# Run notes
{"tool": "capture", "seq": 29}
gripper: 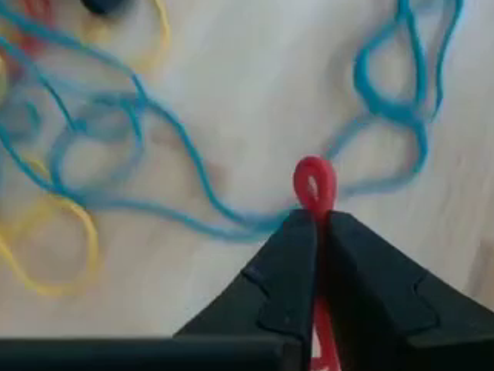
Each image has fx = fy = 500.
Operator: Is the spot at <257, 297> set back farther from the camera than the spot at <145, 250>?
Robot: No
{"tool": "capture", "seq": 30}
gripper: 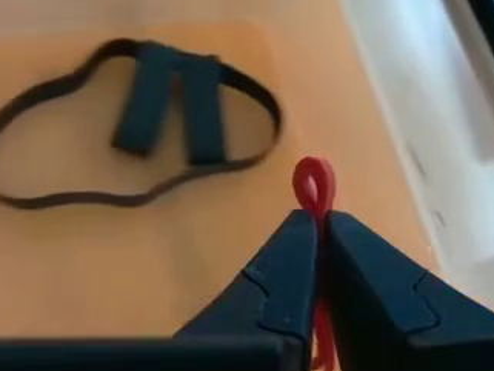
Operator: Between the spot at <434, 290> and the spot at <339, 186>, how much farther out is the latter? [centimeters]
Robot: by 19.6 centimeters
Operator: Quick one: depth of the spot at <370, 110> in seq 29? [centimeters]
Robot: Somewhere near 18.3 centimeters.
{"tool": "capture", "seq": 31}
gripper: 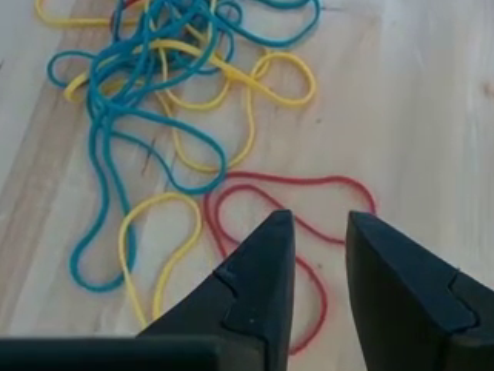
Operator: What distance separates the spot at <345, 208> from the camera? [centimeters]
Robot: The depth is 21.7 centimeters.
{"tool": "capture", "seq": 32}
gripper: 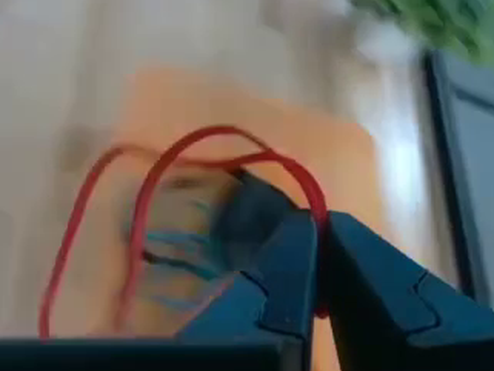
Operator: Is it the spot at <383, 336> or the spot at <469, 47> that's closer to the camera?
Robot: It looks like the spot at <383, 336> is nearer.
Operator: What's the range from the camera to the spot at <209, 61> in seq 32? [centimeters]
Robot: Estimated at 40.4 centimeters.
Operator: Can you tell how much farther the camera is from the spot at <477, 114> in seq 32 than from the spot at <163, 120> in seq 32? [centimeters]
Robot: Approximately 181.3 centimeters.
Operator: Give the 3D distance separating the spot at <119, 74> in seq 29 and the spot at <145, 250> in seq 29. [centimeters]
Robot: Looks like 6.7 centimeters.
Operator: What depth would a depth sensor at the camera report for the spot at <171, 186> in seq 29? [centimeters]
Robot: Roughly 17.7 centimeters from the viewpoint.
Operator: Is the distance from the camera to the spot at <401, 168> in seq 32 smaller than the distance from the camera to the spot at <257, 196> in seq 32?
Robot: No
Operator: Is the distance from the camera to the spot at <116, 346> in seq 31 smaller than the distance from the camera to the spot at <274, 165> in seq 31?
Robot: Yes
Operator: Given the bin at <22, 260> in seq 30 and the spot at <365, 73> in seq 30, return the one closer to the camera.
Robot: Going with the bin at <22, 260> in seq 30.
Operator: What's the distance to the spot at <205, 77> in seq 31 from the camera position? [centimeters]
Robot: Looks like 24.4 centimeters.
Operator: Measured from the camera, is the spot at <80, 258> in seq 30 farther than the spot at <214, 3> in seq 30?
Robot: No
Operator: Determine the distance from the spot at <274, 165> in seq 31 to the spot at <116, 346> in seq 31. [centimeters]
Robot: Looks like 19.3 centimeters.
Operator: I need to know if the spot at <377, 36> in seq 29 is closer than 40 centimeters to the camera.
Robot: Yes
